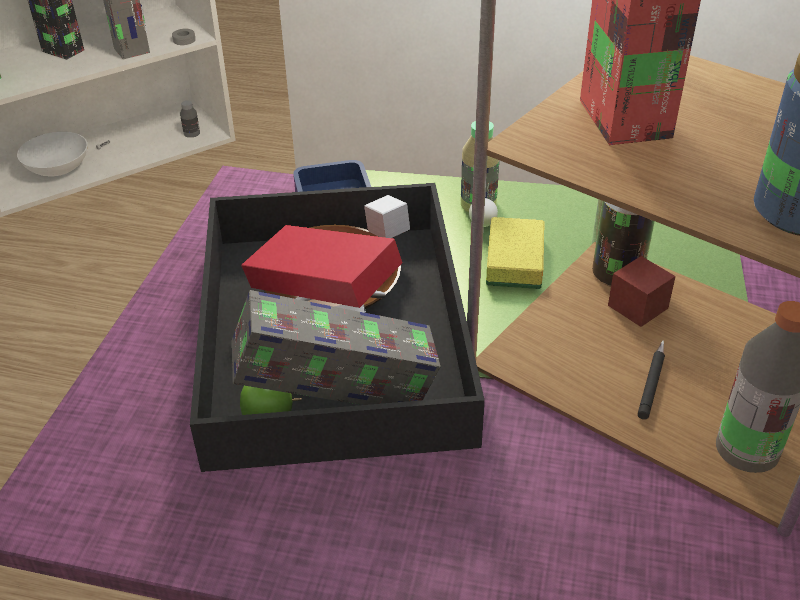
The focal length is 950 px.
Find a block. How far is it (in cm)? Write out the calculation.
Location: (641, 291)
Endpoints: (625, 316), (656, 265)
Size in pixels = sqrt((656 - 625)**2 + (316 - 265)**2) = 60 px
Actual size ~ 7.3 cm
Depth = focal length * actual size / size in pixels = 950 * 7.3 / 60 = 115.6 cm
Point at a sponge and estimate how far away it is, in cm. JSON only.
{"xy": [515, 253], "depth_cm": 123.0}
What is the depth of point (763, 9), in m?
1.45
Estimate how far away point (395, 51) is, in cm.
163.8
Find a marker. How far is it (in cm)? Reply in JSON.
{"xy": [651, 383], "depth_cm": 106.9}
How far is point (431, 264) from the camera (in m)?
1.26
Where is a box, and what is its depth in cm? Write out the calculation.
Location: (331, 352)
Endpoints: (233, 335), (435, 375)
Size in pixels = sqrt((435 - 233)**2 + (375 - 335)**2) = 206 px
Actual size ~ 21.5 cm
Depth = focal length * actual size / size in pixels = 950 * 21.5 / 206 = 99.2 cm
